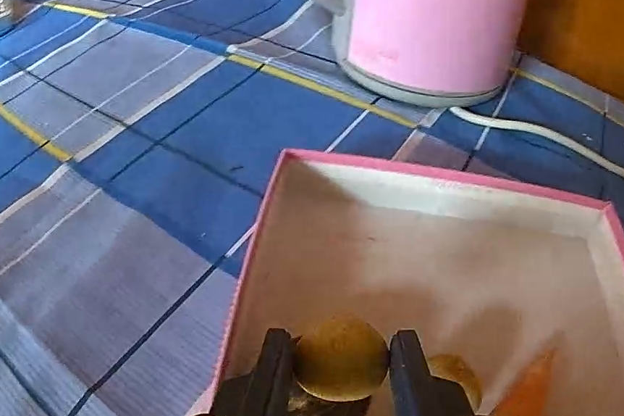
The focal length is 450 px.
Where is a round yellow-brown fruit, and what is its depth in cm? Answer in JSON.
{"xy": [343, 355], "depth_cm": 11.2}
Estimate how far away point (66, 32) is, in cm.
36.6
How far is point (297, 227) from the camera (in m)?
0.213
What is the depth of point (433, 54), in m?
0.278
